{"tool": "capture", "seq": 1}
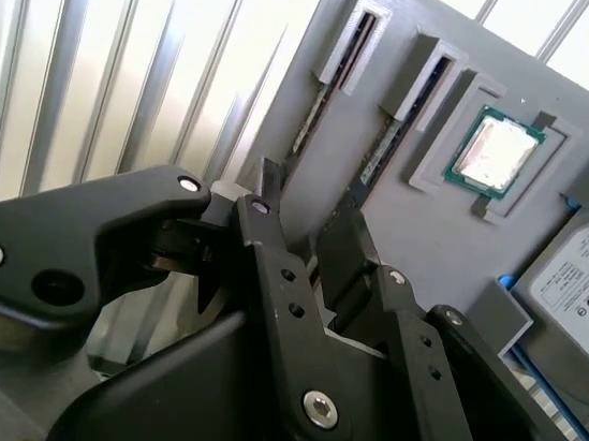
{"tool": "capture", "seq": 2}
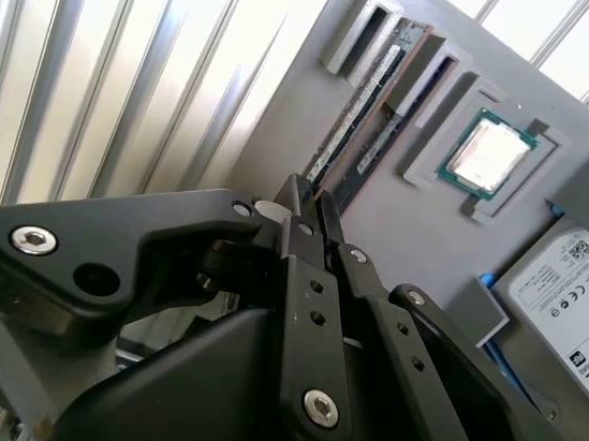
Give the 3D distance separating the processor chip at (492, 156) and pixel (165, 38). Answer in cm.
16.3 centimetres.

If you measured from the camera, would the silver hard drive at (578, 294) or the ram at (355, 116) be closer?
The ram.

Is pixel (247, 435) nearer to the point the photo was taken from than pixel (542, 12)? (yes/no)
Yes.

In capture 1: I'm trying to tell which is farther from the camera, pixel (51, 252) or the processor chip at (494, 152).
The processor chip at (494, 152).

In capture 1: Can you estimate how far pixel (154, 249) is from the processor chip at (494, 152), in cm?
16.8 centimetres.

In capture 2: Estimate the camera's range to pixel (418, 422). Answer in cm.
6.8 centimetres.

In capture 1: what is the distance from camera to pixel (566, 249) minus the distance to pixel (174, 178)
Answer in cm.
11.8 centimetres.

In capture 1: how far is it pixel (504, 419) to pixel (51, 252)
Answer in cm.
9.3 centimetres.

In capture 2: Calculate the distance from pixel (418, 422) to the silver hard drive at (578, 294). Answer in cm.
18.5 centimetres.

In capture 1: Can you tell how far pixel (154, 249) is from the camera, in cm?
9.9 centimetres.

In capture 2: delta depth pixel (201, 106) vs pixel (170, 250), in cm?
10.9 centimetres.

